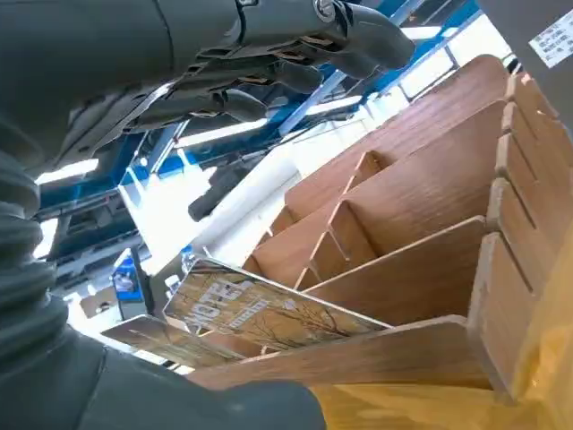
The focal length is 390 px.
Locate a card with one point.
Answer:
(266, 308)

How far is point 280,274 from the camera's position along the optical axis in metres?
0.26

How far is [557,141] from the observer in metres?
0.15

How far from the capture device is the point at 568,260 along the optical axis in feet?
0.38

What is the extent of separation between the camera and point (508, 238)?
3.69 inches

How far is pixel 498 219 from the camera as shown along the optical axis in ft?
0.31

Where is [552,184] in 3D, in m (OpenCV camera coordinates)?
(0.097, -0.011, 0.131)

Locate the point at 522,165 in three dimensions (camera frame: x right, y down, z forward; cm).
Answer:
(7.6, -1.6, 11.8)

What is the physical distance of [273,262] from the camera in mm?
256

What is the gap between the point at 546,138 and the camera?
0.475 feet

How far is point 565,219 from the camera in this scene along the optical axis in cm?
12.6
